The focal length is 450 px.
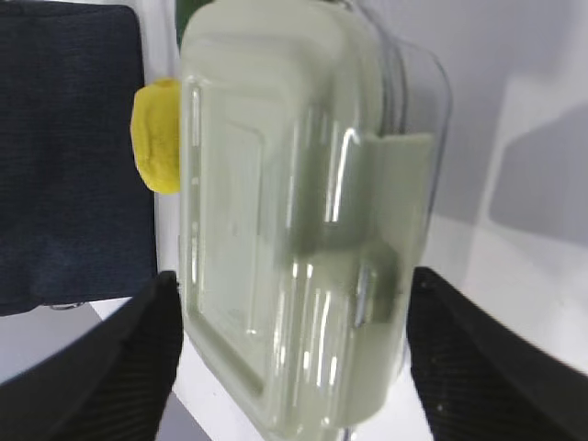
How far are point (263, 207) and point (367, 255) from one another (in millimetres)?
35

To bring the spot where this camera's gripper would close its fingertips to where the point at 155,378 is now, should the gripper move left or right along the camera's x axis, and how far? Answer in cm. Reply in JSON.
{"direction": "left", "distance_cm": 3.0}

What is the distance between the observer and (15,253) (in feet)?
1.04

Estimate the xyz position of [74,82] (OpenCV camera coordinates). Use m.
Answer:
(-0.155, -0.085, 0.319)

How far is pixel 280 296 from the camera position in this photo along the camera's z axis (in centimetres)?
12.9

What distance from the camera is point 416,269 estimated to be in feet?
0.38

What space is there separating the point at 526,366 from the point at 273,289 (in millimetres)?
73

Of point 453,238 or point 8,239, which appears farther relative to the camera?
point 8,239

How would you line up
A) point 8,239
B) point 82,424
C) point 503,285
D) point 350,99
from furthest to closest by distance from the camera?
point 8,239 → point 503,285 → point 350,99 → point 82,424

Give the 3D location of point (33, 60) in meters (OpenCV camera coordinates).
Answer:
(-0.177, -0.097, 0.307)

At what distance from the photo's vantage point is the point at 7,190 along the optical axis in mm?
300

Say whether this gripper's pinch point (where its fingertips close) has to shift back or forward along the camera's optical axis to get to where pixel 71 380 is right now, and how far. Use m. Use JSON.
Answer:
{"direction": "back", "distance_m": 0.051}

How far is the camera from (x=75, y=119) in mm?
320

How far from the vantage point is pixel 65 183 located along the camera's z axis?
32.2 centimetres

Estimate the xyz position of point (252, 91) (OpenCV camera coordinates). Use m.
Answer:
(-0.012, -0.031, 0.125)

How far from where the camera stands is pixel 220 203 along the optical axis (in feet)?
0.51

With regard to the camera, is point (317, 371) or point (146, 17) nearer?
point (317, 371)

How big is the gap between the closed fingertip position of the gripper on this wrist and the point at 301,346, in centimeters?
1.8

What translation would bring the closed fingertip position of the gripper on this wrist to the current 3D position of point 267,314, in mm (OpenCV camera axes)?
(-7, 9, 17)

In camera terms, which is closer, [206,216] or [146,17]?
[206,216]

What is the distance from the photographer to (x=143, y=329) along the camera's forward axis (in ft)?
0.30

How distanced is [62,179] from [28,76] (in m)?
0.07

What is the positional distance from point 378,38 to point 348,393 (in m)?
0.12

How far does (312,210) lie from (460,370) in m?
0.05

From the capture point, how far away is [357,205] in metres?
0.11

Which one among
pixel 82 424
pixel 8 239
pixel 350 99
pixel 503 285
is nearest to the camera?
pixel 82 424

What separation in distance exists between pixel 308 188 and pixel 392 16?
8.3cm
